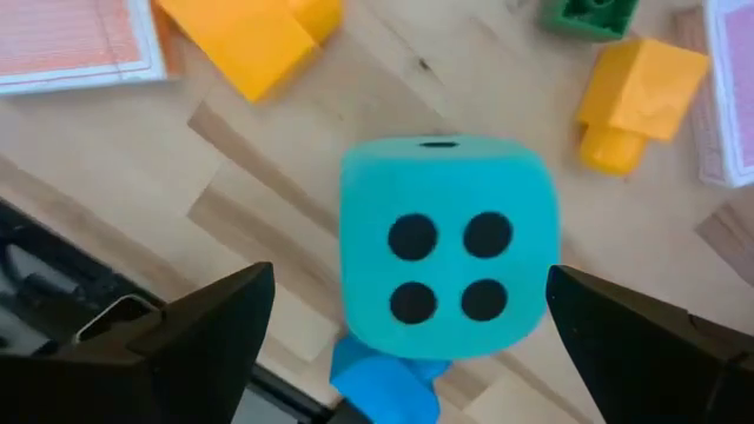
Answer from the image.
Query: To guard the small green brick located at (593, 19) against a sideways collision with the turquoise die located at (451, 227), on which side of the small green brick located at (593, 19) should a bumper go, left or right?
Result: left
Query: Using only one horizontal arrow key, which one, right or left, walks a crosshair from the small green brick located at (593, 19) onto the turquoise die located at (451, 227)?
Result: left
